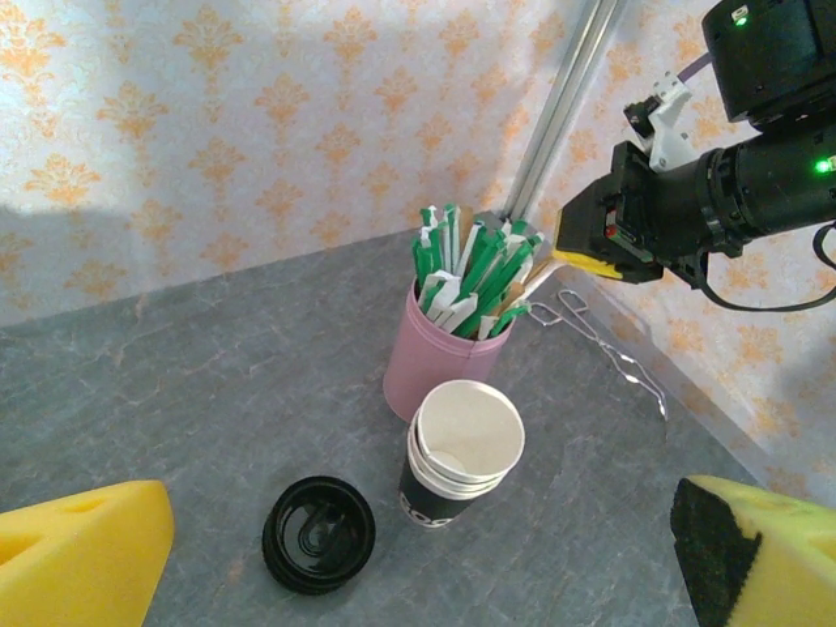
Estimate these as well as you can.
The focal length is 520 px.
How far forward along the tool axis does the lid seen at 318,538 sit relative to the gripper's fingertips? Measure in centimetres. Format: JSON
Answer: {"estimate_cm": 24}
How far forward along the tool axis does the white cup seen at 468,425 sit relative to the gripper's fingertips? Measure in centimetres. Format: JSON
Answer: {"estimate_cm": 30}
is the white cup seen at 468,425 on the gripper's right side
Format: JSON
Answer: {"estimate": true}
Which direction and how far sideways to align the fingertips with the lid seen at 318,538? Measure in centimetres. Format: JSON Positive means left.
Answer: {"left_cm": 8}
